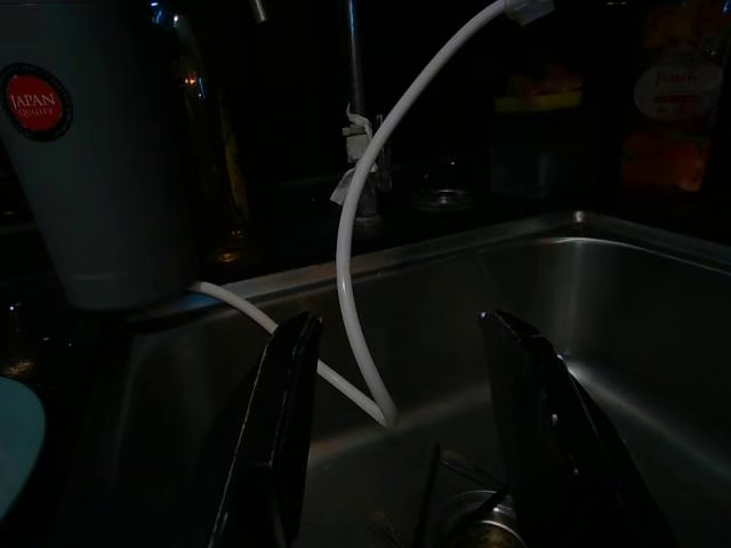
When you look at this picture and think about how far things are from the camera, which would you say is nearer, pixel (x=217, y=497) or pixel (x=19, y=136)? pixel (x=217, y=497)
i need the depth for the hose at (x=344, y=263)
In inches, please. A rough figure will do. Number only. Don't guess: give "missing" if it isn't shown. 13
